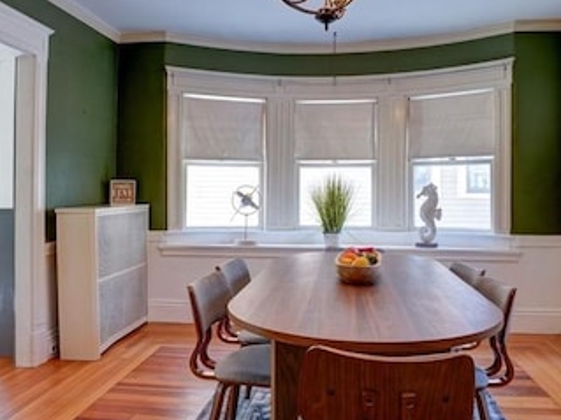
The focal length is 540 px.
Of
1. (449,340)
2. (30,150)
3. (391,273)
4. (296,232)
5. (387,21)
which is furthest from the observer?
(296,232)

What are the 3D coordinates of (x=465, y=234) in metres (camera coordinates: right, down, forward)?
(1.56, 0.20, 4.59)

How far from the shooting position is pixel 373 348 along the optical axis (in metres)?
1.43

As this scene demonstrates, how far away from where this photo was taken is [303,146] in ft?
16.3

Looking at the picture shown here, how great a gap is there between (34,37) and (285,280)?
239cm

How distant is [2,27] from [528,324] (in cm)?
427

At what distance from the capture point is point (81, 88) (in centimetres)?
405

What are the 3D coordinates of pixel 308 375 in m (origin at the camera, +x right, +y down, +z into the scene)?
(0.07, 0.39, 1.30)

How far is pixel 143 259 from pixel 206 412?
6.51ft

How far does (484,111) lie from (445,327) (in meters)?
3.33

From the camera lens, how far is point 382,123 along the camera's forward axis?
4.85 m

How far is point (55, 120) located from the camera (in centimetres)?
370

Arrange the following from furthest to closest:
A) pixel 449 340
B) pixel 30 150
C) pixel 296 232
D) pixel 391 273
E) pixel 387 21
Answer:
pixel 296 232 → pixel 387 21 → pixel 30 150 → pixel 391 273 → pixel 449 340

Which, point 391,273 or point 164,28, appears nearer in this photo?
point 391,273

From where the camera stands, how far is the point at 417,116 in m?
4.76

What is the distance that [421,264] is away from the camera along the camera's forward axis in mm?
2898

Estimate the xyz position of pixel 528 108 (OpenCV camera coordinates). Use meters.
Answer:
(1.96, -0.81, 4.25)

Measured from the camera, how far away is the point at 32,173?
3482 mm

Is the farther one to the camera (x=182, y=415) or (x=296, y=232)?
(x=296, y=232)

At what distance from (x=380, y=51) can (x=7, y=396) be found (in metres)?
3.87

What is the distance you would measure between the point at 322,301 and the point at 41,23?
2.79m

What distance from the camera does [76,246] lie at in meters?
3.64

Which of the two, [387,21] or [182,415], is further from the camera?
[387,21]
